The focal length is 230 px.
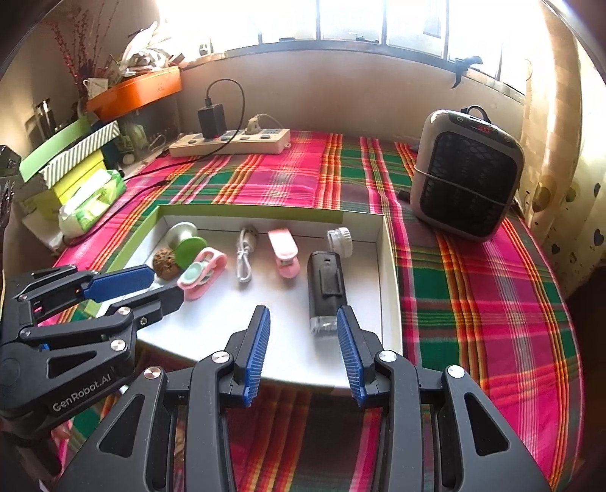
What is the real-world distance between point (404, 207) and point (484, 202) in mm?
104

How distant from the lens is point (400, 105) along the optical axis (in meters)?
0.392

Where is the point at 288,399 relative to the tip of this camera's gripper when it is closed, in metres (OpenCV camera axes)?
(-0.010, 0.058, 0.002)

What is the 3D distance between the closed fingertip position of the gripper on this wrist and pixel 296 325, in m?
0.042

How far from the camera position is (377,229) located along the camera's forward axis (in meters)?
0.208

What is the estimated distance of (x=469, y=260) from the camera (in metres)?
0.205

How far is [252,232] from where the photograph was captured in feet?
0.724

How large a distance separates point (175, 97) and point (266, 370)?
66.7 centimetres

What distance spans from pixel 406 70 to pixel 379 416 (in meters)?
0.556

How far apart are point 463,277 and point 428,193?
94mm

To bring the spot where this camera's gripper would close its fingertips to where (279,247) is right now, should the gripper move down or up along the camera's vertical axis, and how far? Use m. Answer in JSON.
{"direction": "up", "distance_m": 0.042}

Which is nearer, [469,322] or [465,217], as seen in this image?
[469,322]

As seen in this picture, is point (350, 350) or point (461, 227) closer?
point (350, 350)

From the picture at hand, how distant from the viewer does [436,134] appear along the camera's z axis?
0.173 m

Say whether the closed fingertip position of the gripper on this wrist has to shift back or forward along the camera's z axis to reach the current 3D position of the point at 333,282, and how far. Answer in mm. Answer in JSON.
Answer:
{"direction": "forward", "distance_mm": 37}

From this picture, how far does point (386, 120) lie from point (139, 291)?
52.8cm

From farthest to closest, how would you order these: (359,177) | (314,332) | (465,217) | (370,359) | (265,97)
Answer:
(265,97) > (359,177) > (465,217) > (314,332) > (370,359)

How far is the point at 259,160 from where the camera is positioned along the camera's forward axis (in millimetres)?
360

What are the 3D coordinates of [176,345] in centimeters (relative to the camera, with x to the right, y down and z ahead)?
(-9.7, 7.1, 15.4)

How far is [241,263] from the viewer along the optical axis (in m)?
0.195

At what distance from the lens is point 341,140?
423mm

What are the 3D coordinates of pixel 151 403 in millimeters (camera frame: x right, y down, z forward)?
(-46, 46, 50)

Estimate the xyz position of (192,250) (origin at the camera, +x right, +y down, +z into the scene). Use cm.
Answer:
(-9.6, -0.3, 19.2)

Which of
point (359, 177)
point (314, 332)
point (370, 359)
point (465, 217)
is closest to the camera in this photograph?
point (370, 359)

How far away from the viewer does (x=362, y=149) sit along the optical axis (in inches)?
15.56

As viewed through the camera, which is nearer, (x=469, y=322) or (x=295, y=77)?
(x=469, y=322)

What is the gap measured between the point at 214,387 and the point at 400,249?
207mm
